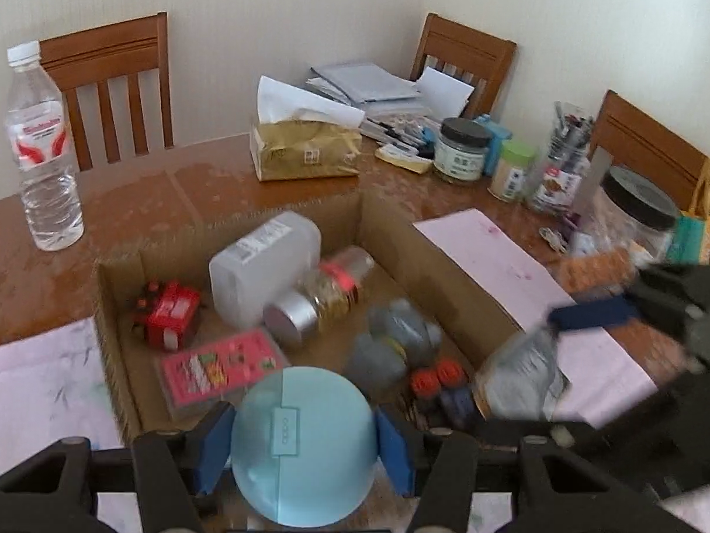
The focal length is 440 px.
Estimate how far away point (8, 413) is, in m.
0.269
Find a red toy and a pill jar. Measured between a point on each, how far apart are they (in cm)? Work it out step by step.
Red toy: pixel (166, 309), depth ≈ 30.4 cm
Pill jar: pixel (461, 145), depth ≈ 51.8 cm
Gap across the image ≈ 37.3 cm
Depth gap = 51.8 − 30.4 = 21.4 cm
Total distance = √(gap across the image² + depth gap²) = √(37.3² + 21.4²) = 43.0 cm
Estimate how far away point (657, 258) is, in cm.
32.8
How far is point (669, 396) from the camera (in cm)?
11.3
